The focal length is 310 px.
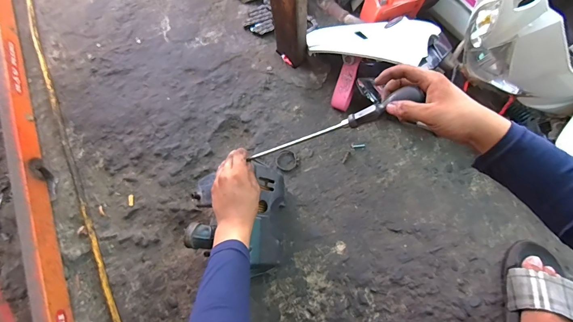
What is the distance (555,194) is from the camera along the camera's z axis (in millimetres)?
373

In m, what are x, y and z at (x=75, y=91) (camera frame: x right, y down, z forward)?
(-0.533, -0.176, 0.783)

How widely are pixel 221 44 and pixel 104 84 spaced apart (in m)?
0.311

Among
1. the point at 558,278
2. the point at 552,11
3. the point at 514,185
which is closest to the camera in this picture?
the point at 514,185

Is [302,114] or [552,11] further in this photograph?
[302,114]

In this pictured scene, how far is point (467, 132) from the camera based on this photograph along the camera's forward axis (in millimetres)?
379

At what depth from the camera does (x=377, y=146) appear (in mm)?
711

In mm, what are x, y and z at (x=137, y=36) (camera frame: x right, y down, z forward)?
(-391, -327, 815)

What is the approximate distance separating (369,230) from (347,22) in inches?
19.28

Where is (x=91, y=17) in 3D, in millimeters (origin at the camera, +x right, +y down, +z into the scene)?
(-527, -386, 836)

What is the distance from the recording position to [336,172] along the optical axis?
0.695 metres

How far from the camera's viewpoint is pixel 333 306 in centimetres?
61.4

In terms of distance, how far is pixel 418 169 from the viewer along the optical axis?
0.693 m

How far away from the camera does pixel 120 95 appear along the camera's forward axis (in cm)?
77.2

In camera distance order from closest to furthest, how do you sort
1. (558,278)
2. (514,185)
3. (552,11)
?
(514,185) < (552,11) < (558,278)

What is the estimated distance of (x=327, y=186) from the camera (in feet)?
2.260

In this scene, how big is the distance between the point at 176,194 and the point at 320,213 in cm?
32.6

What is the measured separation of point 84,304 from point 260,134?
0.510 m

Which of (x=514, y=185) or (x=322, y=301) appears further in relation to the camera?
(x=322, y=301)

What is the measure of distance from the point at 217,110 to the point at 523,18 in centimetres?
61.2

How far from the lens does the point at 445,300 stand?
2.002 ft

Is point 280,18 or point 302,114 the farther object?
point 302,114

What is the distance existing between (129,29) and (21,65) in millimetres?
274
